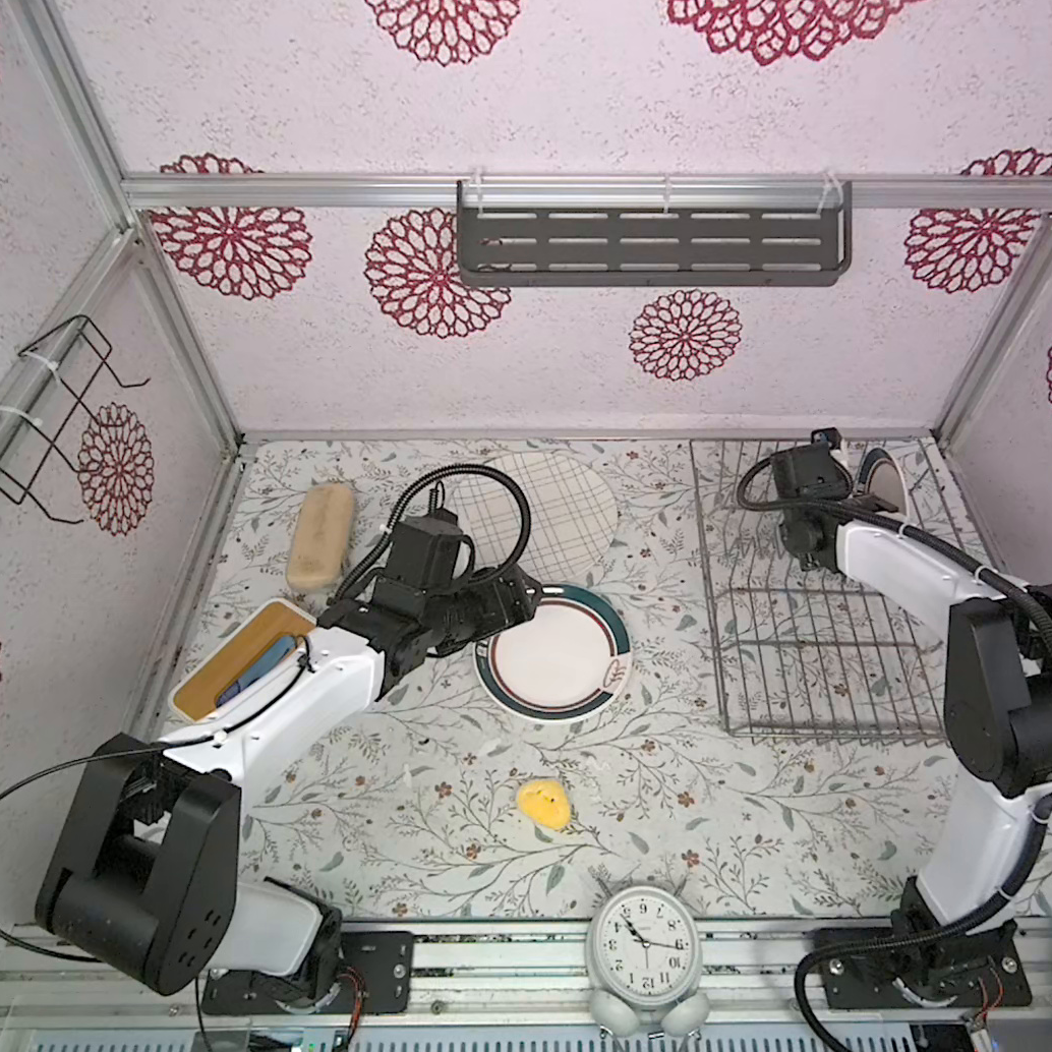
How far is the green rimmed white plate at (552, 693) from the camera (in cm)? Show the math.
Edges: (488, 693), (615, 693)
Physical size ≈ 15.5 cm
Size in pixels = 615 - 488 = 127 px
Focal length ≈ 760 px
Distance from the camera = focal length × physical size / size in pixels = 760 × 15.5 / 127 = 92.8 cm
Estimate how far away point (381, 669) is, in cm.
60.9
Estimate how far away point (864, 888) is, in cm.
81.3
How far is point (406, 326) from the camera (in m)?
1.119
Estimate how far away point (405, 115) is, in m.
0.886
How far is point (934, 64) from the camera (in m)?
0.851
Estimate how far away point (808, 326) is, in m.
1.137
